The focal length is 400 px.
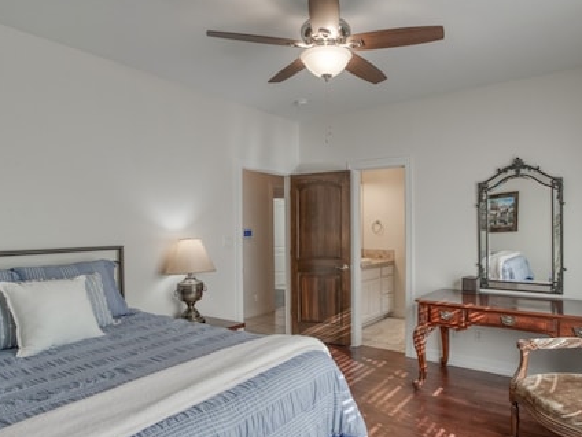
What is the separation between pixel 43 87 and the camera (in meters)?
3.03

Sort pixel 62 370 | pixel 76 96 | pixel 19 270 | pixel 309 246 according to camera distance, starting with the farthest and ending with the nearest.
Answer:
1. pixel 309 246
2. pixel 76 96
3. pixel 19 270
4. pixel 62 370

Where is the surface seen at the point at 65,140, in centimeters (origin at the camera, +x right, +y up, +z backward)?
(-160, 55, -312)

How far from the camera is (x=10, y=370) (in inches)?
76.3

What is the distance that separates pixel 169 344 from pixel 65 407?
0.80 metres

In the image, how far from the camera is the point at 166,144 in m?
3.73

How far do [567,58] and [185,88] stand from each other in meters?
3.26

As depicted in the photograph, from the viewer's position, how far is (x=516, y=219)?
348 centimetres

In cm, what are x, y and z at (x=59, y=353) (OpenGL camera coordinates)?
(-116, -69, -216)

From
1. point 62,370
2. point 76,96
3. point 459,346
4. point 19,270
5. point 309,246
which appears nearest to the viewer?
point 62,370

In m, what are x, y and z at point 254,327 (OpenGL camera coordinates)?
(-0.47, -1.49, -5.51)

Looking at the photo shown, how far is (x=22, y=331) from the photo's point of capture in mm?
2220

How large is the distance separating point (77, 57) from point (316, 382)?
2.89m

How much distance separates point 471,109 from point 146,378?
357 centimetres

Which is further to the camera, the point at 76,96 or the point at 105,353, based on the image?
the point at 76,96

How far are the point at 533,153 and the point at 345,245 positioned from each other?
7.03 ft

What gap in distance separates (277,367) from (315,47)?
5.34 feet

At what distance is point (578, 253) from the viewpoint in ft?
10.4

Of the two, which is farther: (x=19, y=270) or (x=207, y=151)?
(x=207, y=151)

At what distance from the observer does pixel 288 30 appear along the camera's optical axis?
2777 mm

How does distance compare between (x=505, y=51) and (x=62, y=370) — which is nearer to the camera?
(x=62, y=370)

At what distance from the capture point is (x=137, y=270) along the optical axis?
3.50 m

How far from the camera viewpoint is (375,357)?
4.16 m
